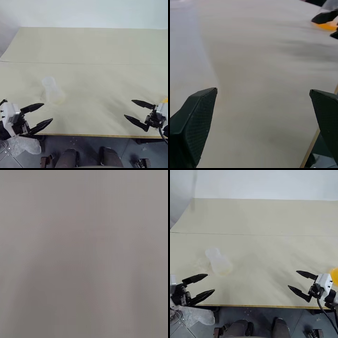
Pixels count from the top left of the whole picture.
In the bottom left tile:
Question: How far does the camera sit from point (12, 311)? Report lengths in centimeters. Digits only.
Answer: 16

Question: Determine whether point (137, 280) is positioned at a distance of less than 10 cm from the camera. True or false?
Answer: false

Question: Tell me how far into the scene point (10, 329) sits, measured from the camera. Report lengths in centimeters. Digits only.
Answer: 15

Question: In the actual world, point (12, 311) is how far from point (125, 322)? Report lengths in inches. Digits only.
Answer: 2

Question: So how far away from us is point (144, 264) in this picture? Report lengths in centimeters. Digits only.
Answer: 19

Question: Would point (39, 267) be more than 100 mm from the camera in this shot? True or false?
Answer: true

